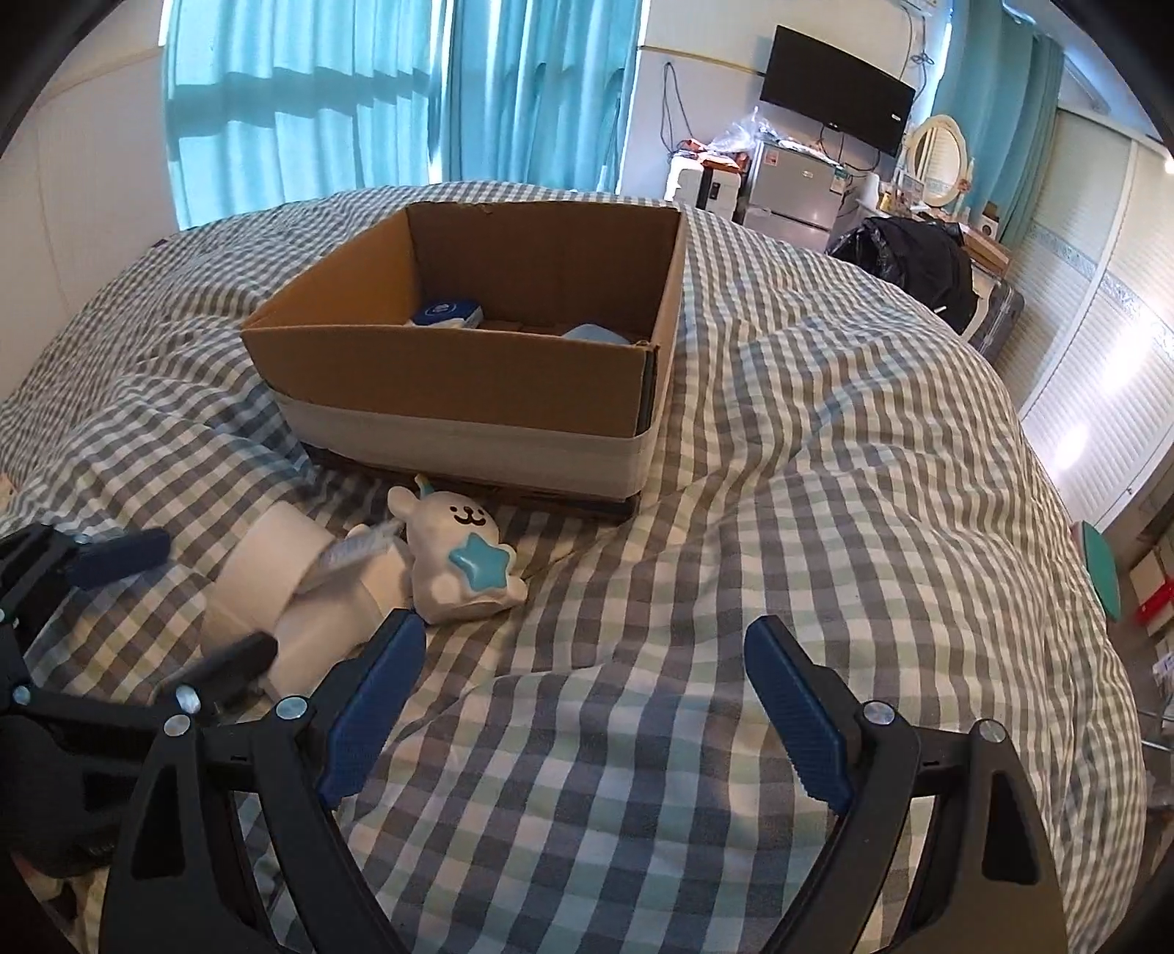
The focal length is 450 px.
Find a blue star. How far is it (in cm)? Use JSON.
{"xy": [463, 566], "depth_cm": 18.2}
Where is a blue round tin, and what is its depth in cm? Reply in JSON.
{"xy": [445, 314], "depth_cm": 32.2}
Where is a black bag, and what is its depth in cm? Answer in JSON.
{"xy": [918, 257], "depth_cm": 85.1}
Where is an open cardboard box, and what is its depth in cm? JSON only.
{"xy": [470, 382], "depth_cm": 17.4}
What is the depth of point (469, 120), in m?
1.602
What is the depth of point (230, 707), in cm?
13.4
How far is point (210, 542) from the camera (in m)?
0.180
